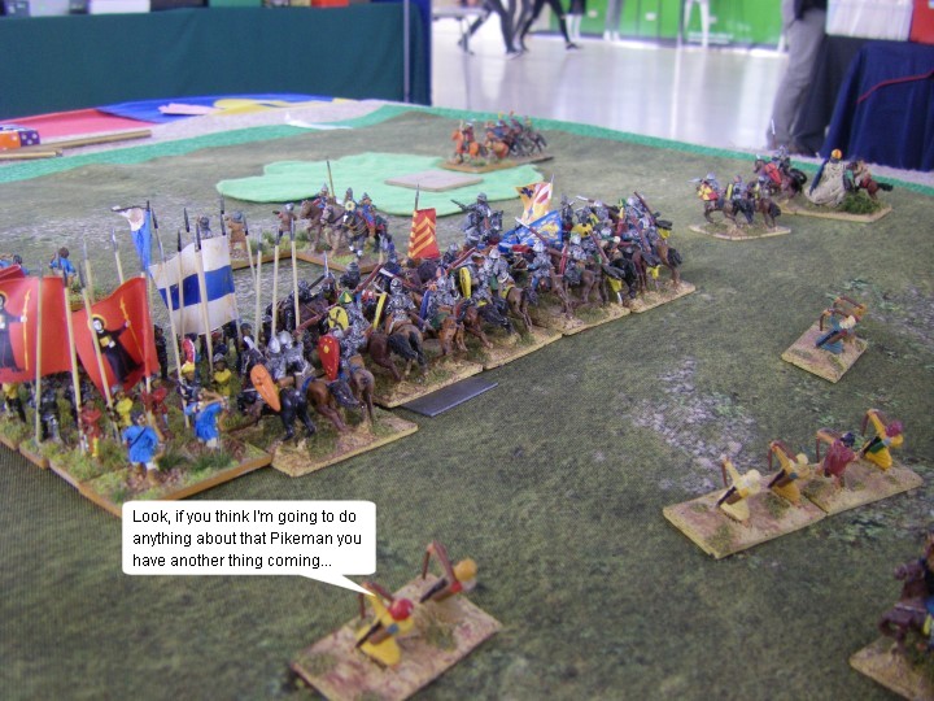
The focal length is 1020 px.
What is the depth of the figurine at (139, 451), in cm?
25.0
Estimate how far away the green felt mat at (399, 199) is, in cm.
59.0
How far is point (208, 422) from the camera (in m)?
0.258
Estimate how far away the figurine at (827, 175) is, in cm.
51.2
